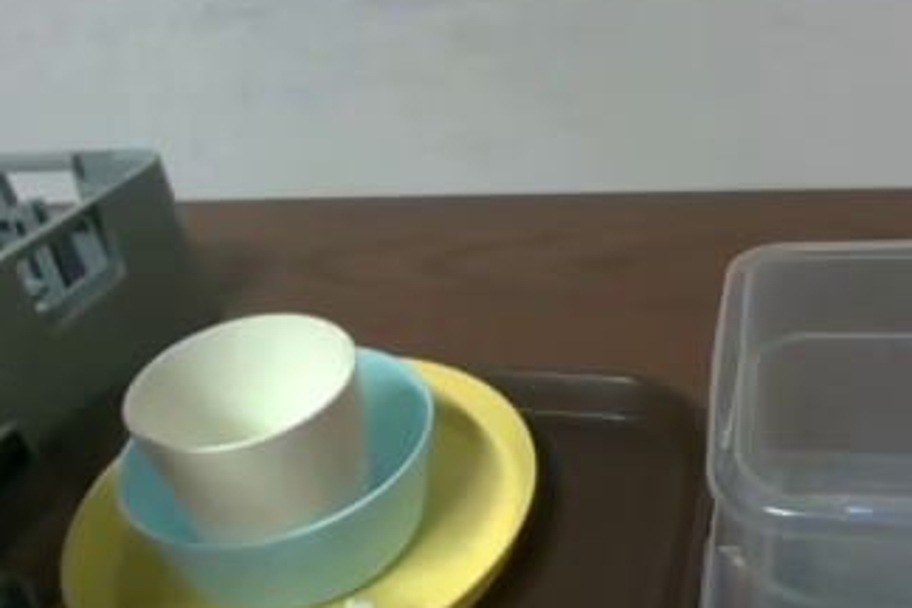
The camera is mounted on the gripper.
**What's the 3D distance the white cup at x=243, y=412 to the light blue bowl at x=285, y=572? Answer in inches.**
2

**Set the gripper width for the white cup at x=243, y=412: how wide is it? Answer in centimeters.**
7

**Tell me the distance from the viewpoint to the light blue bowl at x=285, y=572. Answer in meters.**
0.30

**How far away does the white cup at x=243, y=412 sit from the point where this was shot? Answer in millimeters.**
321

